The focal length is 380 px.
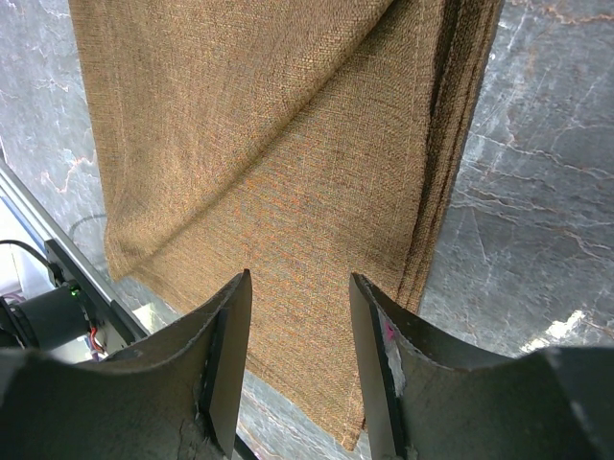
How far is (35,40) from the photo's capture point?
0.320 metres

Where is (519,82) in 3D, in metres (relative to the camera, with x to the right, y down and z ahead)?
(0.063, -0.044, 0.109)

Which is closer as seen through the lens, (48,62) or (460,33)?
(460,33)

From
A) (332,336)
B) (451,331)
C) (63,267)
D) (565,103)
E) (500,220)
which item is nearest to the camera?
(565,103)

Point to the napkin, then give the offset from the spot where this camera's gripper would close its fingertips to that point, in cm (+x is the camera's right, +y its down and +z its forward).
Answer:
(259,144), offset (-1.8, -5.9, 1.6)

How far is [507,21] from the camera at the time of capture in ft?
0.349

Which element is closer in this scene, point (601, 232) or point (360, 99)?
point (601, 232)

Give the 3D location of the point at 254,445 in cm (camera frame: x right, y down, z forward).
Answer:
(-4.0, 16.9, 29.3)

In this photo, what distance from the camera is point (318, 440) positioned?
0.235 metres

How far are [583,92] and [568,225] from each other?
0.038 meters

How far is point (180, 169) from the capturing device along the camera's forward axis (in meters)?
0.209

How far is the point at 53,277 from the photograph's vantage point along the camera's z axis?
1.514 feet

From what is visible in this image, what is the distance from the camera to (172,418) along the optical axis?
0.061m

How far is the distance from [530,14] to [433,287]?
0.095 meters

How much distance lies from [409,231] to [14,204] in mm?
612

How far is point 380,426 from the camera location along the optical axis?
94 mm

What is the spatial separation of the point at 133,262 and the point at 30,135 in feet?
0.807

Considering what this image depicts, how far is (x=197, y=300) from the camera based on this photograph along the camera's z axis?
0.893 feet
